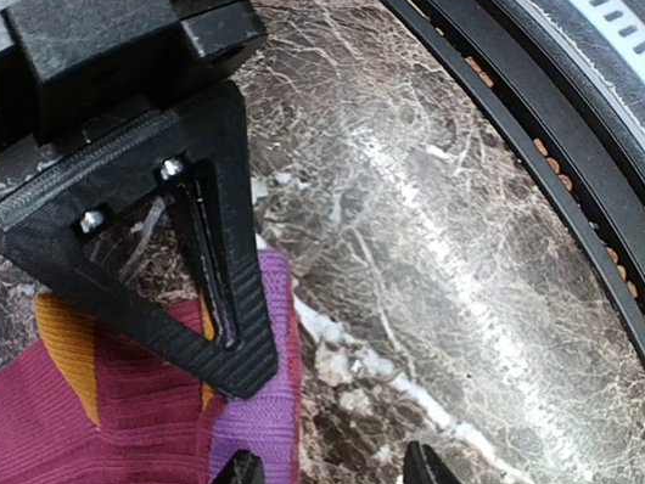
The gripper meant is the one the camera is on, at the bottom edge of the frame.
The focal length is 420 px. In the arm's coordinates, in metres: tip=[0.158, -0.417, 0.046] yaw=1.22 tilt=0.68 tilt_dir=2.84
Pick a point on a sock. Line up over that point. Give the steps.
Sock: at (89, 431)
Going straight down, the gripper lands at: (338, 439)
Gap right in the image ≈ -0.087 m
Gap up in the image ≈ -0.003 m
Image right, in the arm's axes = (cos(yaw), sin(yaw)) = (cos(1.22), sin(1.22)) = (0.344, 0.939)
Image up, in the arm's axes = (-sin(yaw), cos(yaw)) = (-0.939, 0.344)
Move = gap right · image right + gap up · image up = -0.087 · (0.344, 0.939) + (-0.003) · (-0.939, 0.344) = (-0.027, -0.083) m
Target = tip + move = (0.158, -0.417) + (-0.027, -0.083) = (0.131, -0.500) m
Length of the move = √((-0.027)² + (-0.083)²) = 0.087 m
Lined up before moving (within 0.02 m)? 0.087 ≥ 0.02, so no
